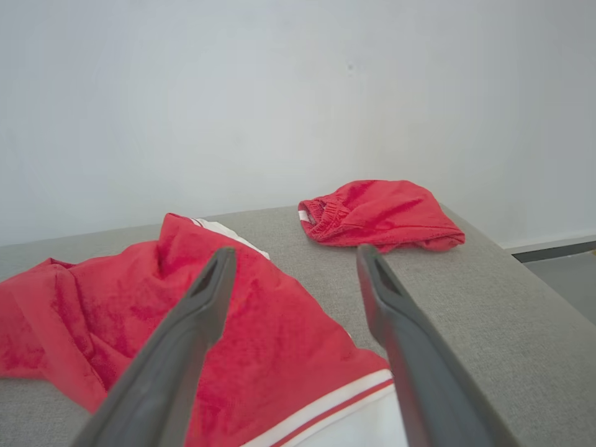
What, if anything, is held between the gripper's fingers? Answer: Nothing
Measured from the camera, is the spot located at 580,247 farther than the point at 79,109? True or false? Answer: true
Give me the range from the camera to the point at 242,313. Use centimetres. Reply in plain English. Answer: 24.4 centimetres from the camera.
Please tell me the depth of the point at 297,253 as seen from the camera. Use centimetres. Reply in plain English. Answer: Estimated at 37.6 centimetres.
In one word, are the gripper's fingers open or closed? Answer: Open
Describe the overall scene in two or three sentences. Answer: Two pieces of red fabric with white trim lie on a flat gray surface in front of a plain pale wall. One is spread out loosely in the foreground on the left, and the other is bunched up farther back. Two dark gripper fingers reach in from the bottom of the view.
